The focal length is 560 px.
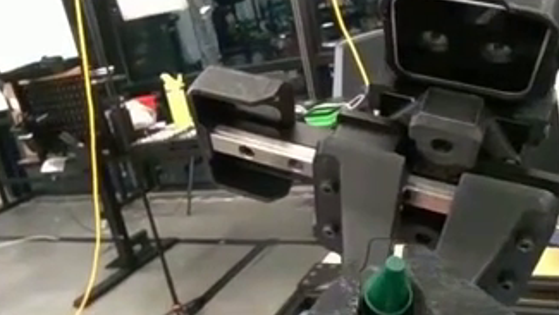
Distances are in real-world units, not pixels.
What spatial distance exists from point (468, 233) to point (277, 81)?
8.4cm

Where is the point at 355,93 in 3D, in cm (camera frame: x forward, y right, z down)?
(267.5, 36.7, -30.3)

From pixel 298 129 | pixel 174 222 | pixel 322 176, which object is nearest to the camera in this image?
pixel 322 176

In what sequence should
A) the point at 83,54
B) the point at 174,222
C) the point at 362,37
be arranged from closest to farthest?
the point at 83,54, the point at 362,37, the point at 174,222

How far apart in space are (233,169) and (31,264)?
368.8cm

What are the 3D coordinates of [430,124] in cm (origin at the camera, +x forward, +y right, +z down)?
(17.4, 4.8, -1.0)

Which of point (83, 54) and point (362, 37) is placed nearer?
point (83, 54)

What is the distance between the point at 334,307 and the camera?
7.9 centimetres

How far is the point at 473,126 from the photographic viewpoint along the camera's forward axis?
0.171m

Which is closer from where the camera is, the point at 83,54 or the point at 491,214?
the point at 491,214

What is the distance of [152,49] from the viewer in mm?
3775

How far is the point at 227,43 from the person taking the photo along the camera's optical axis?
3747 mm

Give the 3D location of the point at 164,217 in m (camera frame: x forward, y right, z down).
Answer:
(3.742, -0.762, 0.404)

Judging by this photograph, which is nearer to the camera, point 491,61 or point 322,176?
point 491,61

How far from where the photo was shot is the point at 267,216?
3387mm

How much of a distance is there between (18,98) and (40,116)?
138 millimetres

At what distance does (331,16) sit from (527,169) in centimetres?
341.2

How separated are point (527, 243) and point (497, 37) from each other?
0.062 m

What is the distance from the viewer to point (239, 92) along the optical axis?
19.5 cm

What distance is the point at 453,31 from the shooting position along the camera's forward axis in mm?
160

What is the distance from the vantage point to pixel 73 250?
3.599 m

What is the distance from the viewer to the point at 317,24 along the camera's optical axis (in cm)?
348.4

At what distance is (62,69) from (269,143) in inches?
90.62
